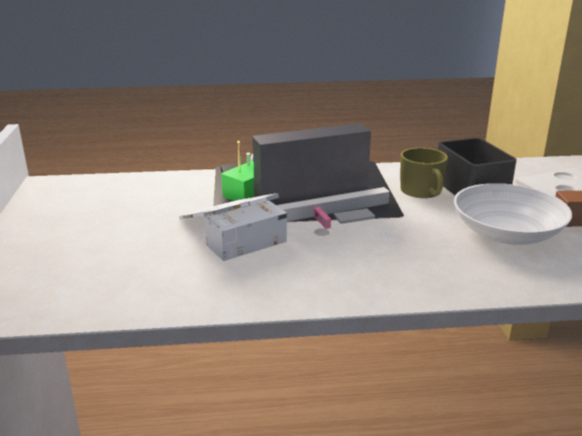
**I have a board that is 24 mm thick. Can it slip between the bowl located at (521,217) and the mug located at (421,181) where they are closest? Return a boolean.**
True

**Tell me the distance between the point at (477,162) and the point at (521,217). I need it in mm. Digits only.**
210

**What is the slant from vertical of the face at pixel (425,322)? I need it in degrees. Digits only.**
0

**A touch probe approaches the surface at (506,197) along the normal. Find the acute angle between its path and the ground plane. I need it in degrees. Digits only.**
37

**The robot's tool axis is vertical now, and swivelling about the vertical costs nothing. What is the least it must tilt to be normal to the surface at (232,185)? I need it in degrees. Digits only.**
90

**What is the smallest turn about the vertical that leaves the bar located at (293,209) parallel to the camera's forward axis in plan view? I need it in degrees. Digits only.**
69

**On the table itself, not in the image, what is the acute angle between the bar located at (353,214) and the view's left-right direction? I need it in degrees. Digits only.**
18

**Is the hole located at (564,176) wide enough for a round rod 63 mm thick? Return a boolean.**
False

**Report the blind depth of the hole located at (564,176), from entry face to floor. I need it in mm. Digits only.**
6

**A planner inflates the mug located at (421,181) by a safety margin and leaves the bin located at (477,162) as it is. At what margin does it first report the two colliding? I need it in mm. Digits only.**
6

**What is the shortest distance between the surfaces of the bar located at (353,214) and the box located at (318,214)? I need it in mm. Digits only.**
22

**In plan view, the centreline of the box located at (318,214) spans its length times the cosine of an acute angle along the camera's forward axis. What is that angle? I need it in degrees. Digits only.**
20

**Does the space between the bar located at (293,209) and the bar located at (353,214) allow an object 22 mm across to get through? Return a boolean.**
False

